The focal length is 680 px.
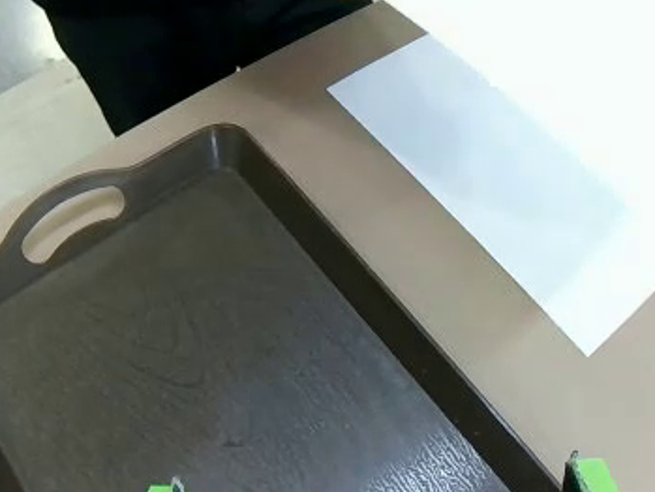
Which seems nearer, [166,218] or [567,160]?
[166,218]

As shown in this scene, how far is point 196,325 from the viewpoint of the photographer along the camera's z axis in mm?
449

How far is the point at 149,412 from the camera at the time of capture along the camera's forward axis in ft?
1.387

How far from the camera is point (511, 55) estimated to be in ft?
1.204

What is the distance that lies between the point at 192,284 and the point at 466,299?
0.634 feet

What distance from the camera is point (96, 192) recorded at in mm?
474

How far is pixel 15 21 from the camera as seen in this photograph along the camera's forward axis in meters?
1.756

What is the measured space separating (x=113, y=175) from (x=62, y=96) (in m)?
1.316

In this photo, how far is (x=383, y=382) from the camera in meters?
0.438

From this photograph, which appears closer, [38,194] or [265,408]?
[265,408]

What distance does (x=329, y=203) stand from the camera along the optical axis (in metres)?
0.502

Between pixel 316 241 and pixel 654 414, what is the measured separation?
0.276 metres

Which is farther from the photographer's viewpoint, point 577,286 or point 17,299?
point 577,286

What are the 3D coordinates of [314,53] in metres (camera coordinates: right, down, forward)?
(-0.012, -0.166, 0.567)

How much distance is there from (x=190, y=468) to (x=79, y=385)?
9.5 centimetres

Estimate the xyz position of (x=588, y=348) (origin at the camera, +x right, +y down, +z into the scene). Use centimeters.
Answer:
(18.9, 7.3, 46.1)

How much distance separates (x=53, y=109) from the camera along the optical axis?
1.613 metres

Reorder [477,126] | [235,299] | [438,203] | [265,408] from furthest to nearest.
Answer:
1. [477,126]
2. [438,203]
3. [235,299]
4. [265,408]

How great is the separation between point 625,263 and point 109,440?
1.310 ft

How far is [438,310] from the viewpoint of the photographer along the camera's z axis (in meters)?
0.469

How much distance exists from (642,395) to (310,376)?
241 mm

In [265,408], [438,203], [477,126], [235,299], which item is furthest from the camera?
[477,126]

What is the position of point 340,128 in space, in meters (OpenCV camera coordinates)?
(0.010, -0.093, 0.533)
